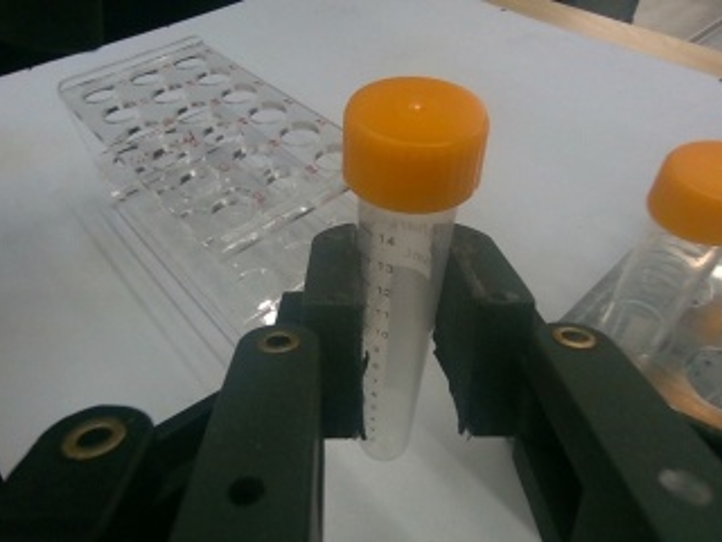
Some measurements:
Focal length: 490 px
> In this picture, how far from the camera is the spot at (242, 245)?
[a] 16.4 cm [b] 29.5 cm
[a]
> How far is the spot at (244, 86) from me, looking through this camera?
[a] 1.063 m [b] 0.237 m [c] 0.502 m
[b]
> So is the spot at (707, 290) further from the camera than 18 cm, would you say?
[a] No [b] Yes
[a]
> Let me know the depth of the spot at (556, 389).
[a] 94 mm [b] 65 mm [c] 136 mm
[b]
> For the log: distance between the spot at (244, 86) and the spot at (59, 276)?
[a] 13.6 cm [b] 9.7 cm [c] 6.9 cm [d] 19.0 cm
[a]
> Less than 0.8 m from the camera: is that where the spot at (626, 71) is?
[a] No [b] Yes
[b]
